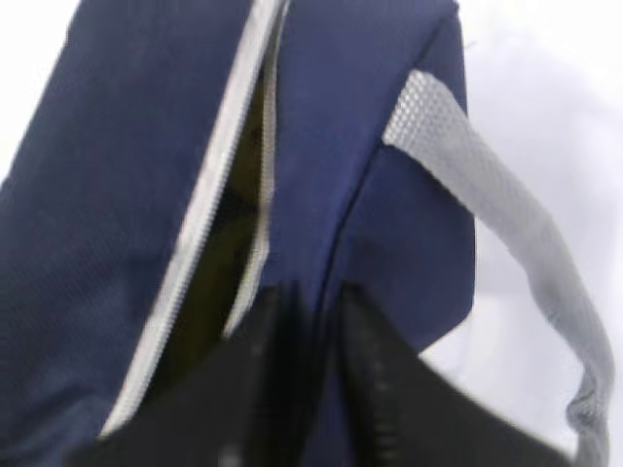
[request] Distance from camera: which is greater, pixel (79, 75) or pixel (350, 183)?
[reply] Pixel (79, 75).
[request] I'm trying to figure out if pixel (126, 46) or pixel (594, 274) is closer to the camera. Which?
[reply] Pixel (126, 46).
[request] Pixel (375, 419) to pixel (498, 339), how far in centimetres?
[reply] 18.9 cm.
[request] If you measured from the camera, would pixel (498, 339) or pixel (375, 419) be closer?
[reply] Pixel (375, 419).
